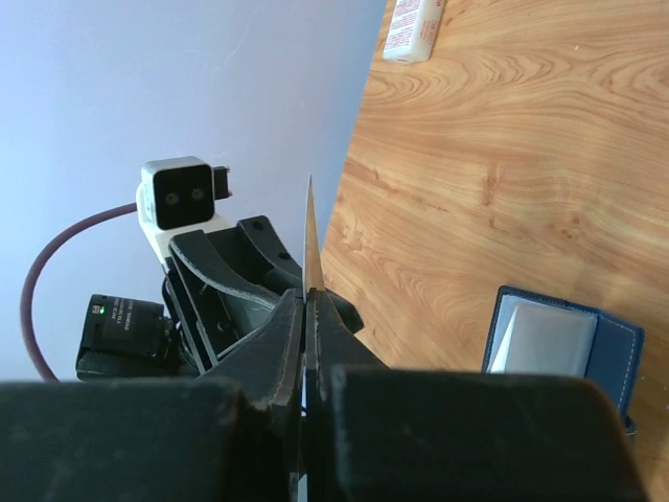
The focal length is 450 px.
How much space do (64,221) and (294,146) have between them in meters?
0.358

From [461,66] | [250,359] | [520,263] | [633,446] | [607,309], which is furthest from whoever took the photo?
[461,66]

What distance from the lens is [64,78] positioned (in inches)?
22.32

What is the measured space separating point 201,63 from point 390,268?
39.1 cm

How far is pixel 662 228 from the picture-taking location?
0.263 metres

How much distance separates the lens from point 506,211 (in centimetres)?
37.1

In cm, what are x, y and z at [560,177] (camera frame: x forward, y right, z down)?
(32.9, 16.0, -5.2)

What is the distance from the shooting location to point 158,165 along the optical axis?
0.286 metres

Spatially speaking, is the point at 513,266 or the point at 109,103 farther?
the point at 109,103

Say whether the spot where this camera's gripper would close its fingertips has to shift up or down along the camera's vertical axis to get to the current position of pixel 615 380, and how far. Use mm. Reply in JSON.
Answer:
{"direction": "down", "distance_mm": 56}

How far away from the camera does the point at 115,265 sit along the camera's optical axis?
0.666 meters

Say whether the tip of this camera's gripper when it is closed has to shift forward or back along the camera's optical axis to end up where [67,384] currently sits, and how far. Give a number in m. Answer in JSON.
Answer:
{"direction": "back", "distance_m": 0.116}

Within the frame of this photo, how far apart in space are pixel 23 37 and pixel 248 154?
12.72 inches

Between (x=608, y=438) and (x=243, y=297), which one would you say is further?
(x=243, y=297)

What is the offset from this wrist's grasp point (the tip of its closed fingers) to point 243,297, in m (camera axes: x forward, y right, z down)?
(0.080, -0.031, 0.007)

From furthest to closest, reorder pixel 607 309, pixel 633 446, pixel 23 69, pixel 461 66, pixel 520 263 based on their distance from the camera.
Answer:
pixel 23 69
pixel 461 66
pixel 520 263
pixel 607 309
pixel 633 446

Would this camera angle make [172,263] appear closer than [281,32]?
Yes

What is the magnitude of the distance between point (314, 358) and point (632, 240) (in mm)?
262

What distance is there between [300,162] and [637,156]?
49.4 cm

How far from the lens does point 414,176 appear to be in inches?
19.79

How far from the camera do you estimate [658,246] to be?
0.263 metres

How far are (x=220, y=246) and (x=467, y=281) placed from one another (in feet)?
0.753

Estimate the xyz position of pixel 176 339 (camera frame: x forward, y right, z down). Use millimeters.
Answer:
(319, -115, 64)

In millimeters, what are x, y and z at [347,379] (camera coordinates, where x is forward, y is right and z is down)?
(35, 1, 10)

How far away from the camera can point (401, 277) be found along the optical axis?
1.631 feet

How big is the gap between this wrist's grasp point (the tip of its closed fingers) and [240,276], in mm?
118

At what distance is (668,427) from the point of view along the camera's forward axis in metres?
0.246
